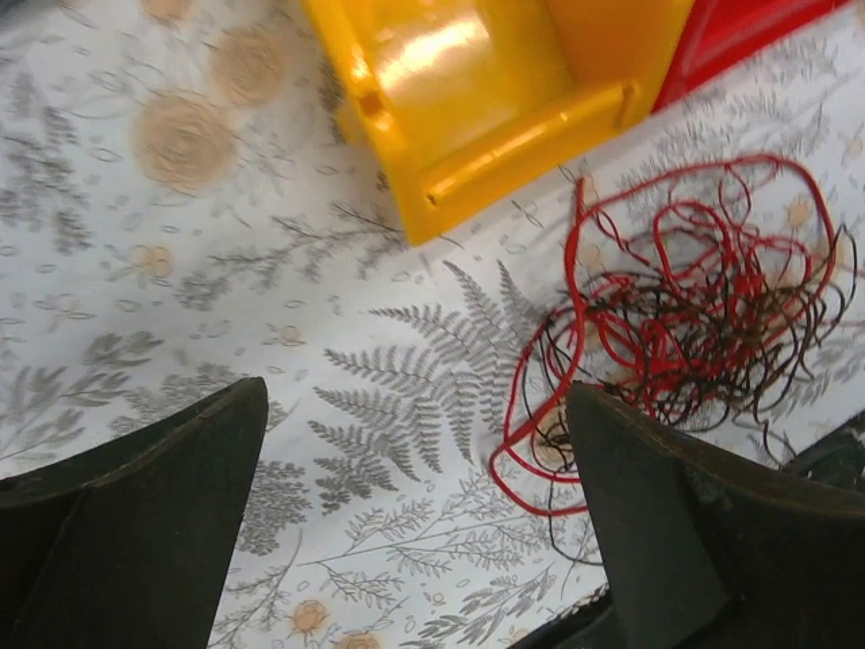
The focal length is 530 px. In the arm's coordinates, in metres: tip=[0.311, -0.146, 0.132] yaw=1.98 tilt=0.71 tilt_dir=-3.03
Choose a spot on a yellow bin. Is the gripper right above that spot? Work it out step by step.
Yellow bin: at (473, 95)
Spot straight below the gripper: (362, 320)
Gap right in the picture ≈ 0.051 m
Gap up in the picture ≈ 0.104 m
Picture right, in the arm's axes = (cos(yaw), sin(yaw)) = (cos(1.98), sin(1.98)) = (-0.398, 0.917)
Picture up, in the arm's axes = (-sin(yaw), cos(yaw)) = (-0.917, -0.398)
Move = gap right × picture right + gap up × picture up = 0.051 × (-0.398, 0.917) + 0.104 × (-0.917, -0.398) = (-0.116, 0.005) m
Goal = tip + move = (0.311, -0.146) + (-0.116, 0.005) = (0.195, -0.141) m
Distance to move = √((-0.116)² + 0.005²) = 0.116 m
Lined up (within 0.02 m)? 0.116 ≥ 0.02, so no
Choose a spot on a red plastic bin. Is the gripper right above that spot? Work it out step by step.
Red plastic bin: at (725, 30)
Spot straight below the gripper: (362, 320)
Gap right in the picture ≈ 0.143 m
Gap up in the picture ≈ 0.126 m
Picture right, in the arm's axes = (cos(yaw), sin(yaw)) = (cos(1.98), sin(1.98)) = (-0.398, 0.917)
Picture up, in the arm's axes = (-sin(yaw), cos(yaw)) = (-0.917, -0.398)
Move = gap right × picture right + gap up × picture up = 0.143 × (-0.398, 0.917) + 0.126 × (-0.917, -0.398) = (-0.172, 0.081) m
Goal = tip + move = (0.311, -0.146) + (-0.172, 0.081) = (0.139, -0.065) m
Distance to move = √((-0.172)² + 0.081²) = 0.190 m
Lined up (within 0.02 m)? 0.190 ≥ 0.02, so no
